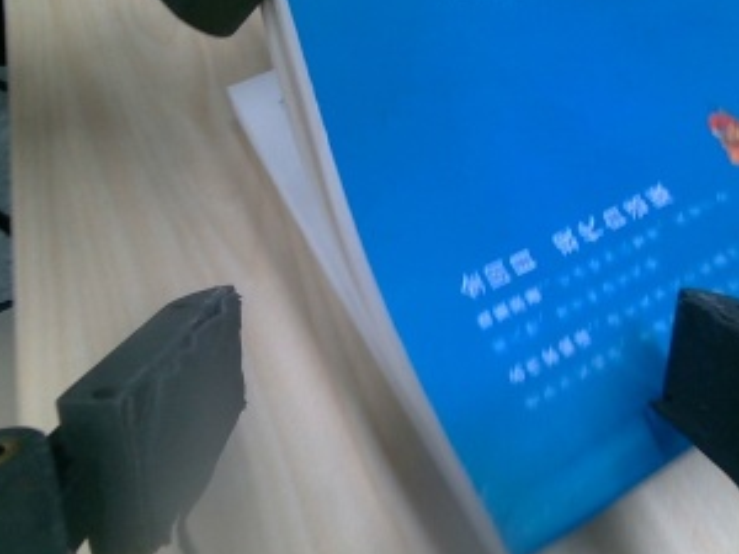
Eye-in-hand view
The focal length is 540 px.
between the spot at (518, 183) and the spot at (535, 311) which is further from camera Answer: The spot at (518, 183).
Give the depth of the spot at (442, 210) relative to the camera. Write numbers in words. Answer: Twelve centimetres.
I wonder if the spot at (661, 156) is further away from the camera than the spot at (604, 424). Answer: Yep.
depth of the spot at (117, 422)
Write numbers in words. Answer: Six centimetres.
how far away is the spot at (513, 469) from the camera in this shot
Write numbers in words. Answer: Ten centimetres.
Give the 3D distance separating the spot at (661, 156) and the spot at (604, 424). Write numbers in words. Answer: Eight centimetres.
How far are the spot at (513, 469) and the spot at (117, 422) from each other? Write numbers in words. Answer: Seven centimetres.
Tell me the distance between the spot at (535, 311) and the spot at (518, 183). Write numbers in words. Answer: Four centimetres.
